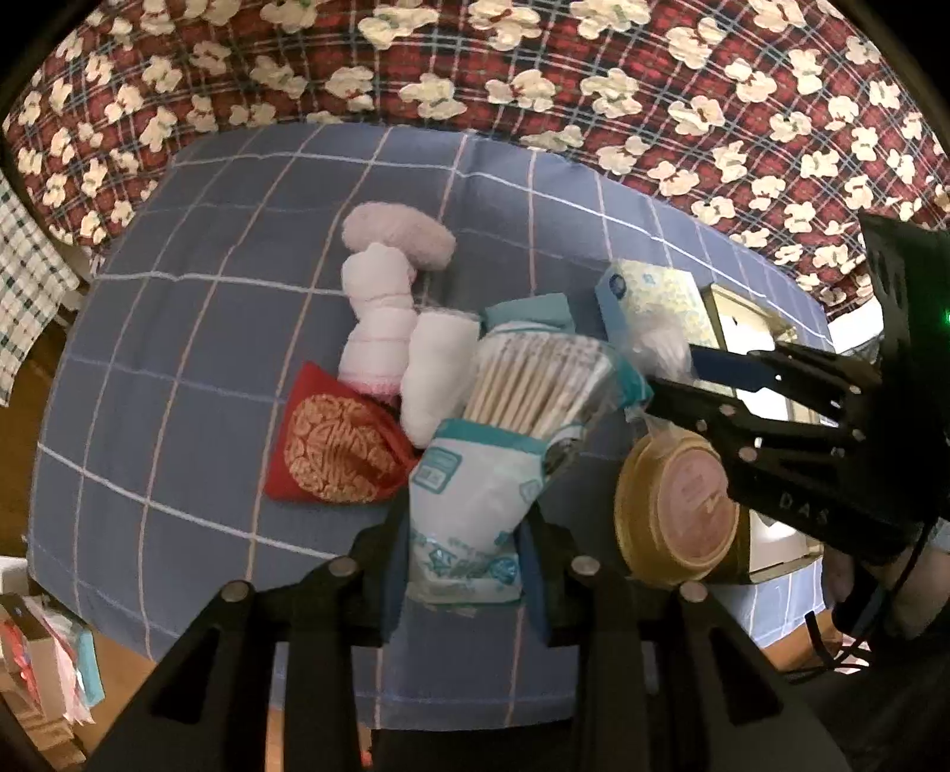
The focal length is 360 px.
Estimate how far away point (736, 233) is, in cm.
42.2
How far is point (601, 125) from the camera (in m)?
0.311
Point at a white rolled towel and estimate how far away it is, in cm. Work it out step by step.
Location: (437, 369)
Opposite edges: (423, 448), (452, 310)
Apparent size = √((452 − 423)² + (448 − 310)²) = 141 px
Actual size ≈ 8.1 cm
Distance = focal length × actual size ÷ apparent size = 360 × 8.1 ÷ 141 = 20.7 cm
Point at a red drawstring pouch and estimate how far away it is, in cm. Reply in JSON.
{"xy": [333, 446], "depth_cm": 18.5}
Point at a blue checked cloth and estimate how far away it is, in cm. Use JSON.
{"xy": [179, 333], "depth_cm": 21.7}
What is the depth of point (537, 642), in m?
0.205
